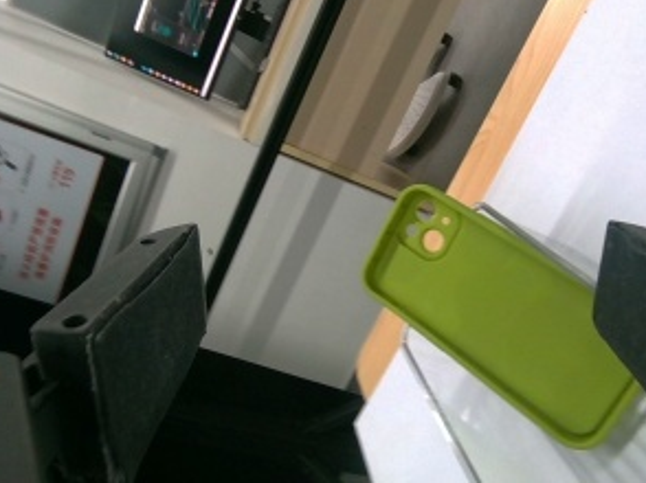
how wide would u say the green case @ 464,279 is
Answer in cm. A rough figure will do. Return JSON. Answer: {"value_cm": 7}
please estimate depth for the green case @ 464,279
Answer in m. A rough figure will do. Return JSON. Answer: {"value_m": 0.27}
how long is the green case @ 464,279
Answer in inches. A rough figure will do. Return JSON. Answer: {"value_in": 6}
